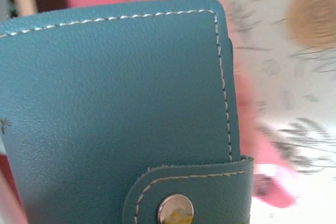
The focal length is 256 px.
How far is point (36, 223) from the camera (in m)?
0.06
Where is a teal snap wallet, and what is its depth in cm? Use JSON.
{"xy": [109, 118], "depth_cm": 5.8}
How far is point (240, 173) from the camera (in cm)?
6.6
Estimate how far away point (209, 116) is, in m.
0.06
